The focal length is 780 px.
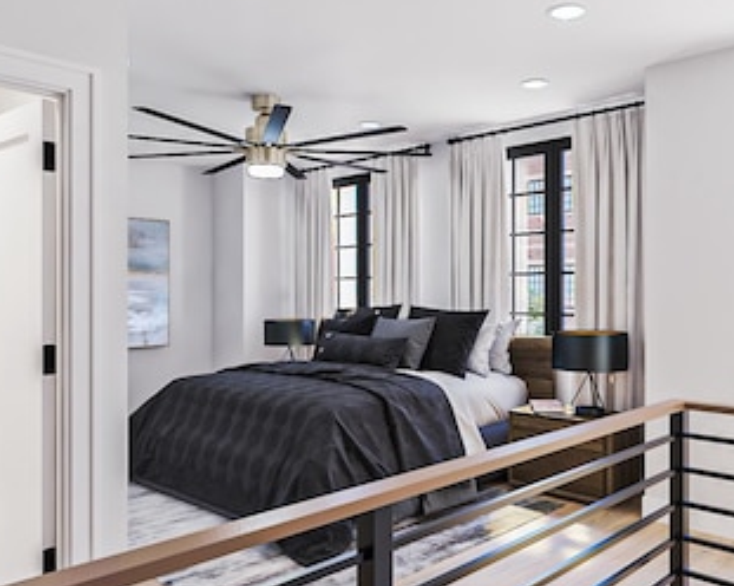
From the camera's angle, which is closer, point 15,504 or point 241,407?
point 15,504

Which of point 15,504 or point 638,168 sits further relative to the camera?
point 638,168

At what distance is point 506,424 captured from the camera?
5.08 metres

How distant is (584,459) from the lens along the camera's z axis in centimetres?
451

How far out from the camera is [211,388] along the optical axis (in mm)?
4907

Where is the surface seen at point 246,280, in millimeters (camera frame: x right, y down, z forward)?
(-1089, -106, 7292)

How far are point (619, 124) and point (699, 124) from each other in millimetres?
982

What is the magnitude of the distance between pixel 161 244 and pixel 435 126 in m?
2.89

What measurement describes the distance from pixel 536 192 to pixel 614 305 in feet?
3.70

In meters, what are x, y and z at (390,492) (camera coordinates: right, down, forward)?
(0.04, 0.36, 1.38)

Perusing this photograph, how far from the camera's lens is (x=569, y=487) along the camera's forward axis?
460 centimetres

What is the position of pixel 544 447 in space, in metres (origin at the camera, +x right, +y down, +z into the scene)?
(0.40, 0.35, 1.73)

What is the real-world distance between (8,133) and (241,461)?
2.06 metres

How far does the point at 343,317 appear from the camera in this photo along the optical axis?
6503 millimetres

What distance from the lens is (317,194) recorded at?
726 centimetres

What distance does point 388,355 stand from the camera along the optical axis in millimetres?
5487

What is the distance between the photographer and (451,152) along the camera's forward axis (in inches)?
242

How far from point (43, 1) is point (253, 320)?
4982 mm

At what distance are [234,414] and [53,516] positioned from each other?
1.93m

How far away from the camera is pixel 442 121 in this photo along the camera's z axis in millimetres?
5719

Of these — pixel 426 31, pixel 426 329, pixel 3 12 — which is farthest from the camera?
pixel 426 329

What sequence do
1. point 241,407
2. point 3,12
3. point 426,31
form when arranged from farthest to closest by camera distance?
point 241,407 → point 426,31 → point 3,12

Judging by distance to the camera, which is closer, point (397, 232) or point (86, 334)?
point (86, 334)
